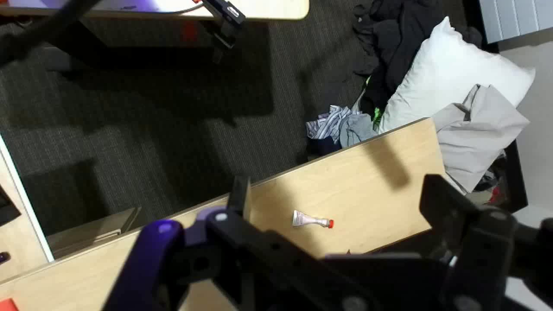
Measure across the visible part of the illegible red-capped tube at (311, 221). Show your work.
Real size ≈ 8.3 cm
Opposite edges: (292, 217), (333, 226)
Size in the image = √((333 - 292)² + (226 - 217)²) = 42 px
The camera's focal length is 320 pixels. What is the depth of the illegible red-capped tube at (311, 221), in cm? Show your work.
Depth = focal length × real size / size in the image = 320 × 8.3 / 42 = 63.2 cm
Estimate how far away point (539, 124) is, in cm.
147.0
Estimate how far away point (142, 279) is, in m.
0.085
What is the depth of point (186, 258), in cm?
11.1
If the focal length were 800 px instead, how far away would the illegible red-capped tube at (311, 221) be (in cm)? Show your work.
Depth = focal length × real size / size in the image = 800 × 8.3 / 42 = 158.1 cm
